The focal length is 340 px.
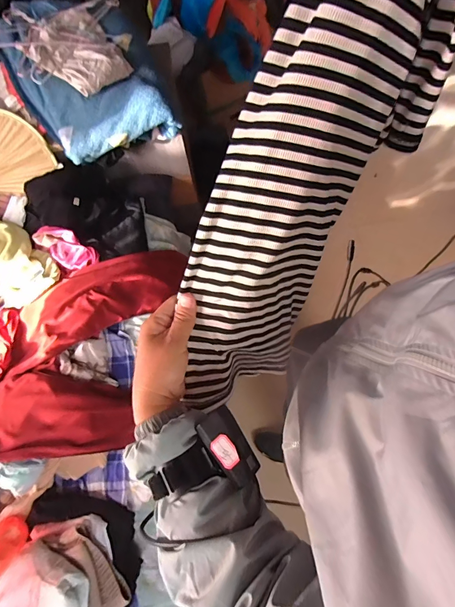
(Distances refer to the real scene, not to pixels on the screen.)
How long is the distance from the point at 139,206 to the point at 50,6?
535mm

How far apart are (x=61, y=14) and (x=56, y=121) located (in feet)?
0.943

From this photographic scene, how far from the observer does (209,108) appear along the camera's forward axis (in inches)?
57.68

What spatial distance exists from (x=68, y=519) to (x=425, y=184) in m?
1.934

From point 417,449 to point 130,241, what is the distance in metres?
0.941

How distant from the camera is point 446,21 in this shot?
0.255 meters

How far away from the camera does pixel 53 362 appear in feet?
2.959

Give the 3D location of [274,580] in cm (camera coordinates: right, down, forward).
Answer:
(3.8, 21.7, 27.0)

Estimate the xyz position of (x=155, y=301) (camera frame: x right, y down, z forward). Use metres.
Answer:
(-0.210, -0.006, 1.016)

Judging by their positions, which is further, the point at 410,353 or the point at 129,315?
the point at 129,315

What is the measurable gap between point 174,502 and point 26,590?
705mm

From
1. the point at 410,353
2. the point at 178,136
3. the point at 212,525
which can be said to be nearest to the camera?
the point at 410,353

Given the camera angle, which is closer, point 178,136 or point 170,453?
point 170,453

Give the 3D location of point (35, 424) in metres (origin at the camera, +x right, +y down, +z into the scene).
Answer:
(-0.436, 0.276, 0.807)

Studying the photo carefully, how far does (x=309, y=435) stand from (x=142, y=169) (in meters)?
1.022

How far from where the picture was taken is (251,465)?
32.5 centimetres

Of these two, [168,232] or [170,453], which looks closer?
[170,453]

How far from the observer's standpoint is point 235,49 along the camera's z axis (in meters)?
1.354

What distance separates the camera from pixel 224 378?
0.400m

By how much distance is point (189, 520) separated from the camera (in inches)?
11.96

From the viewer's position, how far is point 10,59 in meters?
0.865

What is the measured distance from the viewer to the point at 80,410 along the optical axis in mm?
831

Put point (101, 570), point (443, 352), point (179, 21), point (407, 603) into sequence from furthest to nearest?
point (179, 21) → point (101, 570) → point (443, 352) → point (407, 603)
